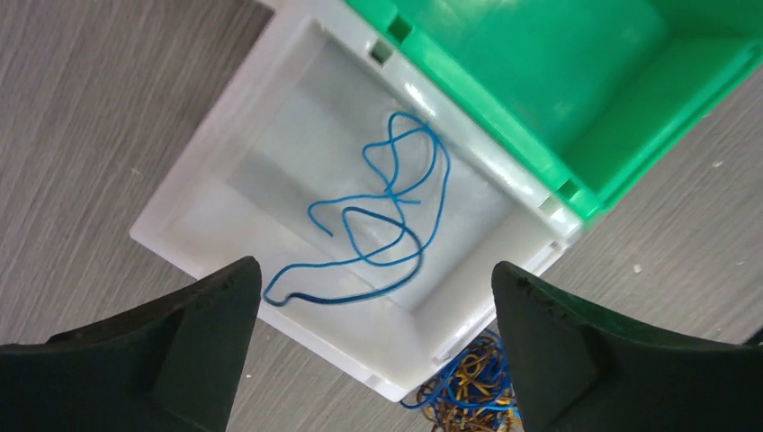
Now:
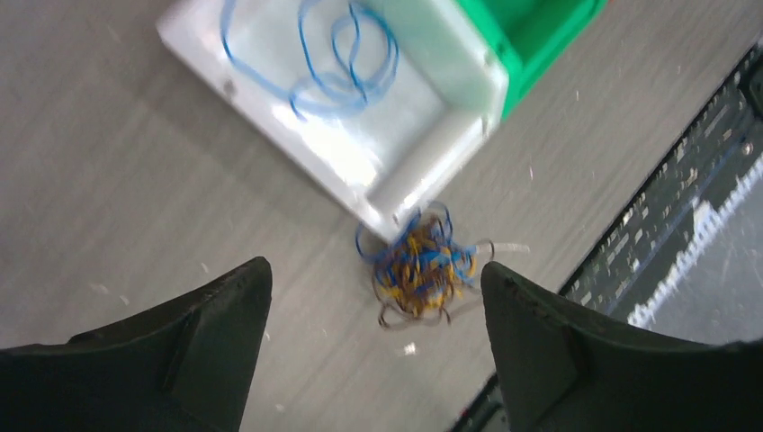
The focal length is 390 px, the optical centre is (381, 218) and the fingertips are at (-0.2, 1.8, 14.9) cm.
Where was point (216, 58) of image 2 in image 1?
[179, 238]
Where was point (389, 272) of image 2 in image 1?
[436, 402]
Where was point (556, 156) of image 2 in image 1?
[678, 245]
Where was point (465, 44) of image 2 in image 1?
[522, 194]
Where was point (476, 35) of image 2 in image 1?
[536, 183]
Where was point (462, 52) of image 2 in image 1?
[518, 201]
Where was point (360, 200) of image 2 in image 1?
[373, 375]
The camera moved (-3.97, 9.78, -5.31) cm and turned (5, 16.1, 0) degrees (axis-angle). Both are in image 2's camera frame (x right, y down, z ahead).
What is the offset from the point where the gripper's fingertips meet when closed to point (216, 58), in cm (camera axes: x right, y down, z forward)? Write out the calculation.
In image 1: (179, 238)
Lens distortion: small
Without the rotation = (179, 238) rotated by (-5, -16.1, 0) degrees = (8, 281)
Disparity in y = 281 - 58 = 223 px
Pixels from centre = 281 - 218 = 63 px
Depth = (focal length * move down - pixels from centre * move ahead) / disparity = (390 * 9.78 - 63 * (-5.31)) / 223 = (3814.2 - (-334.53)) / 223 = 4148.73 / 223 = 18.6 cm
Right of the camera = (x - centre x) * depth / focal length = (216 - 381) * 18.6 / 390 = -7.9 cm
Down from the camera = (y - centre y) * depth / focal length = (58 - 218) * 18.6 / 390 = -7.6 cm
Offset = (right, down, depth) - fingertips = (-7.9, -7.6, 18.6) - (-0.2, 1.8, 14.9) = (-7.7, -9.4, 3.7) cm
Is that point where the fingertips would close? no
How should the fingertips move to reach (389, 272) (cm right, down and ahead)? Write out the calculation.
In image 1: (436, 402)
Lens distortion: small
Without the rotation = (436, 402) rotated by (-5, -16.1, 0) degrees = (326, 446)
Disparity in y = 446 - 272 = 174 px
Pixels from centre = 446 - 218 = 228 px
Depth = (focal length * move down - pixels from centre * move ahead) / disparity = (390 * 9.78 - 228 * (-5.31)) / 174 = (3814.2 - (-1210.68)) / 174 = 5024.88 / 174 = 28.9 cm
Right of the camera = (x - centre x) * depth / focal length = (389 - 381) * 28.9 / 390 = 0.6 cm
Down from the camera = (y - centre y) * depth / focal length = (272 - 218) * 28.9 / 390 = 4.0 cm
Offset = (right, down, depth) - fingertips = (0.6, 4.0, 28.9) - (-0.2, 1.8, 14.9) = (0.8, 2.2, 14.0) cm
Is that point where the fingertips would close? no
